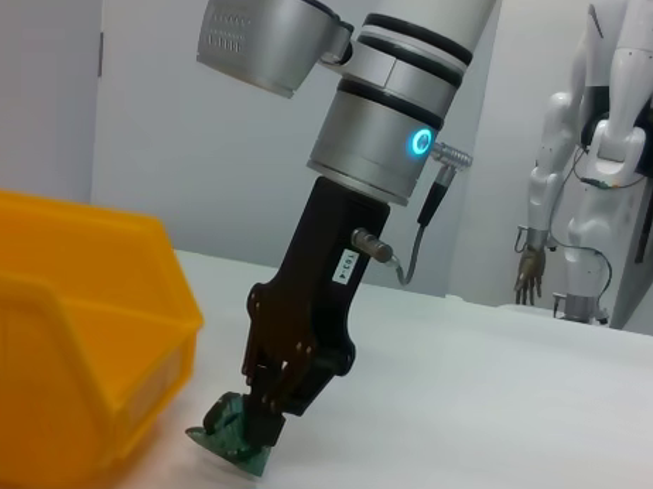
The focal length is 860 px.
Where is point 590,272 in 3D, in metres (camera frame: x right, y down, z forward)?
(0.553, 0.059, 1.853)

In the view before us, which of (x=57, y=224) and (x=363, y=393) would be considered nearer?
(x=57, y=224)

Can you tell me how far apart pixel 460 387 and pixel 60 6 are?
478 millimetres

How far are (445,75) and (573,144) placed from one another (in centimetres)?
183.6

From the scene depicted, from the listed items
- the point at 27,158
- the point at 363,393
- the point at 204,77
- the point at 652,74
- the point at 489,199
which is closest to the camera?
the point at 363,393

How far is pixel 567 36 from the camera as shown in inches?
92.80

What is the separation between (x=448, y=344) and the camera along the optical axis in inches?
28.36

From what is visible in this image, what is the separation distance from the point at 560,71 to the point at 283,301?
82.89 inches

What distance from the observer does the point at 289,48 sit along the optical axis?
1.297 ft

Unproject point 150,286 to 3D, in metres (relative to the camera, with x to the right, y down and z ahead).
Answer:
(-0.108, 0.026, 0.525)

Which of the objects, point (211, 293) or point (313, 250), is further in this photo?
point (211, 293)

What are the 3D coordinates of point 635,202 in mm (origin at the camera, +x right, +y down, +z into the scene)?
(661, -89, 1902)

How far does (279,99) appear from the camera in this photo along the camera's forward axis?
869mm

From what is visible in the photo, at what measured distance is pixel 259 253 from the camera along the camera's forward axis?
3.009ft

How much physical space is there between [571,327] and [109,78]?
1.681ft

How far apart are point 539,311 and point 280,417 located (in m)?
1.959

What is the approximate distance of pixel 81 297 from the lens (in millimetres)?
533

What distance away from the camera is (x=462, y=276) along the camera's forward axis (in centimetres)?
258.2

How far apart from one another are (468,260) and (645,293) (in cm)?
65.8

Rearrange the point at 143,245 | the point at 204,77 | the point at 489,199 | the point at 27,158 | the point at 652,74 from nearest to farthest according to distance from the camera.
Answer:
1. the point at 143,245
2. the point at 27,158
3. the point at 204,77
4. the point at 652,74
5. the point at 489,199

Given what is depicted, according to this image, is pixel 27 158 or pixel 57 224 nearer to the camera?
pixel 57 224

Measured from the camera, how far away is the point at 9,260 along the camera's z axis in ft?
1.753

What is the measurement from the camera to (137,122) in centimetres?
88.3
